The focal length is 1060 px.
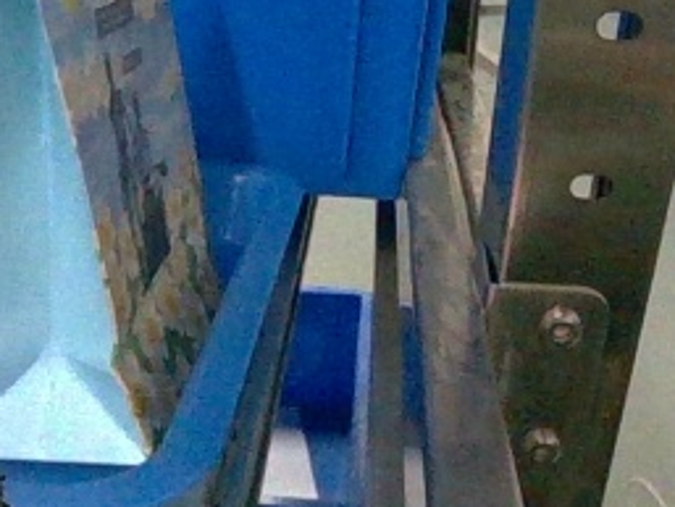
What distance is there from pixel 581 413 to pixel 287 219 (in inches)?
5.08

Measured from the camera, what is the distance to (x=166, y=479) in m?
0.231

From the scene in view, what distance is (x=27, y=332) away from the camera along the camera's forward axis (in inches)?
10.63

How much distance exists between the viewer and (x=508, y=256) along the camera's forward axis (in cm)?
32.7

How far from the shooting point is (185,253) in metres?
0.343

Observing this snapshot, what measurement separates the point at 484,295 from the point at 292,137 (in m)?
0.150

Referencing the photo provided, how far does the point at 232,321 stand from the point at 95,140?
0.242ft

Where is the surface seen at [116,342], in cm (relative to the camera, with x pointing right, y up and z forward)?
(-5.5, -2.3, 26.6)

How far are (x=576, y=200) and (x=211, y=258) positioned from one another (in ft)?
0.434

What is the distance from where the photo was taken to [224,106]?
17.81 inches

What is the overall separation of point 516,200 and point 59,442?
0.487 ft

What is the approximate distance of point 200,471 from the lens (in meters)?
0.236

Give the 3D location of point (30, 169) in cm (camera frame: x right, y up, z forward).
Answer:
(-7.4, 2.0, 25.5)

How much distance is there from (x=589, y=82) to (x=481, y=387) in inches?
3.59

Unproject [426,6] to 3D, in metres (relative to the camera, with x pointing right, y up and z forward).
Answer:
(0.038, 0.103, 0.440)

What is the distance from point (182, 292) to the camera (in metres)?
0.333

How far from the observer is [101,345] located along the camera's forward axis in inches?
10.54

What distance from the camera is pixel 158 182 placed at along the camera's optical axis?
0.318 meters
